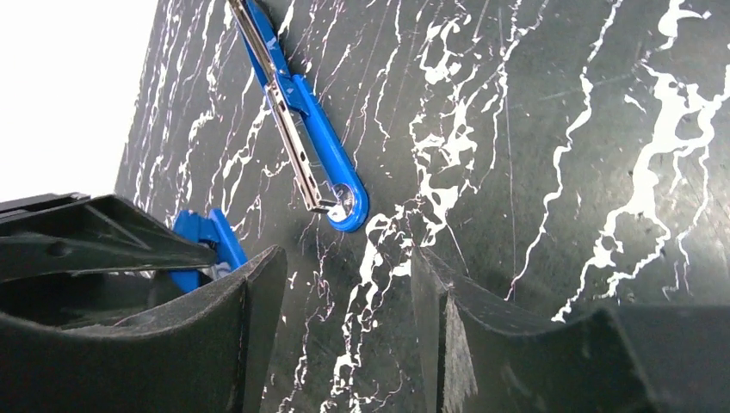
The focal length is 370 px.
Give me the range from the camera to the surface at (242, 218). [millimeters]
Close to 371 millimeters.
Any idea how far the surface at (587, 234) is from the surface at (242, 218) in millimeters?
Somewhere around 300 millimeters.
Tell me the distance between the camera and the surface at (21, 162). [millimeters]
I'd say 580 millimeters.
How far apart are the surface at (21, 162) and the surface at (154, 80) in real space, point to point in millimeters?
It comes to 250 millimeters.
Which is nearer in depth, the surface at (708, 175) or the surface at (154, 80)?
the surface at (708, 175)
